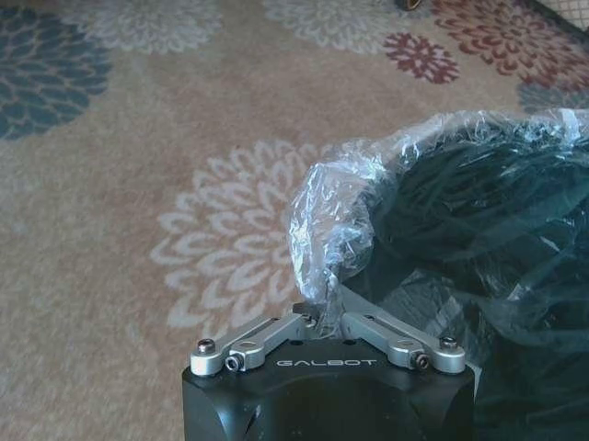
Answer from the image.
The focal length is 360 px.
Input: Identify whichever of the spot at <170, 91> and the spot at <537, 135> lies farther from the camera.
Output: spot at <170, 91>
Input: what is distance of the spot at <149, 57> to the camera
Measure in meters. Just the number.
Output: 0.730
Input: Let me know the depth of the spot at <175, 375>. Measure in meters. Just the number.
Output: 0.436
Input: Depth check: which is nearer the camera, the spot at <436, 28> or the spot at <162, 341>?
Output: spot at <162, 341>
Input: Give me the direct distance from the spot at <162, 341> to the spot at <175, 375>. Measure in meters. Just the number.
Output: 0.045
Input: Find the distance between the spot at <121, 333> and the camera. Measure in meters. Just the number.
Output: 0.449
